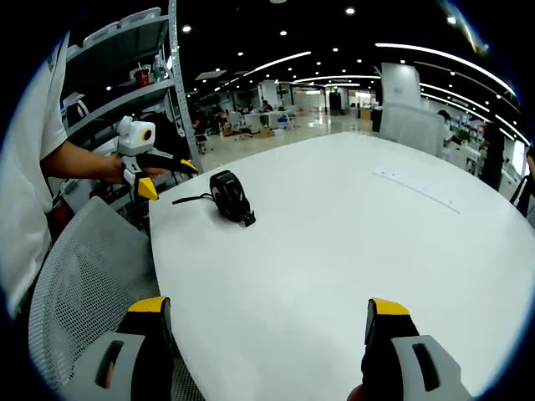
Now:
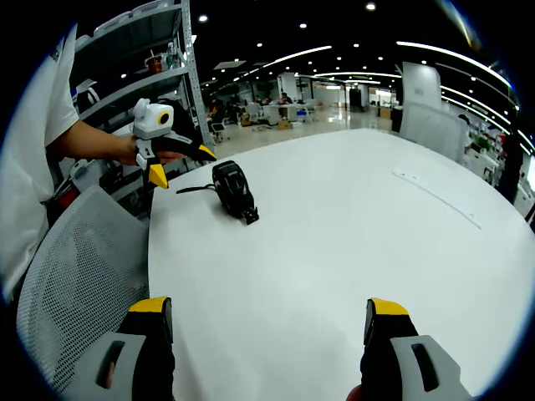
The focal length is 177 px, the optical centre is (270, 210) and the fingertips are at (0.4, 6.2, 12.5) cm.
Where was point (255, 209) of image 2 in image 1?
[252, 213]
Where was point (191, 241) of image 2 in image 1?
[192, 246]
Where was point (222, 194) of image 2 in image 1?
[221, 201]
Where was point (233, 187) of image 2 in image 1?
[232, 194]
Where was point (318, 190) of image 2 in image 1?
[307, 192]
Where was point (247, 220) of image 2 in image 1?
[246, 223]
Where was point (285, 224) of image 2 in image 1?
[280, 224]
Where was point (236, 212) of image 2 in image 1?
[235, 217]
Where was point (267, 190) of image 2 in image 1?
[261, 196]
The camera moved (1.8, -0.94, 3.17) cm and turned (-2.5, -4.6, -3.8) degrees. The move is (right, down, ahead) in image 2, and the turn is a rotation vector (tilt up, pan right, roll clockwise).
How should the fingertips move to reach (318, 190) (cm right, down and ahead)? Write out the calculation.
Match in image 1: (307, 192)
Lens distortion: small
Corrected for the turn = (307, 192) rotated by (2.5, 4.6, 3.8) degrees = (324, 187)
Disparity in x = 324 - 318 = 6 px, too small to triangulate
Depth ~ 33.9 cm
Right of the camera ~ 9.4 cm
Down from the camera ~ -4.1 cm
From the fingertips = (right, down, depth) - fingertips = (9.4, -4.1, 33.9) - (0.4, 6.2, 12.5) = (9.0, -10.3, 21.4) cm
Between the fingers? no
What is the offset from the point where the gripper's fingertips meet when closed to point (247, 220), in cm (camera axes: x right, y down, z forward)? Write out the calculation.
Match in image 1: (246, 223)
Lens distortion: small
Corrected for the turn = (246, 223) rotated by (2.5, 4.6, 3.8) degrees = (260, 214)
Disparity in x = 260 - 247 = 13 px
Pixels from centre = 260 - 270 = -10 px
Depth = (focal length * move right - pixels from centre * move ahead) / disparity = (177 * 1.8 - (-10) * 3.17) / 13 = (318.6 - (-31.7)) / 13 = 350.3 / 13 = 26.9 cm
Right of the camera = (x - centre x) * depth / focal length = (247 - 270) * 26.9 / 177 = -3.5 cm
Down from the camera = (y - centre y) * depth / focal length = (220 - 210) * 26.9 / 177 = 1.5 cm
From the fingertips = (right, down, depth) - fingertips = (-3.5, 1.5, 26.9) - (0.4, 6.2, 12.5) = (-3.9, -4.7, 14.4) cm
Between the fingers? no
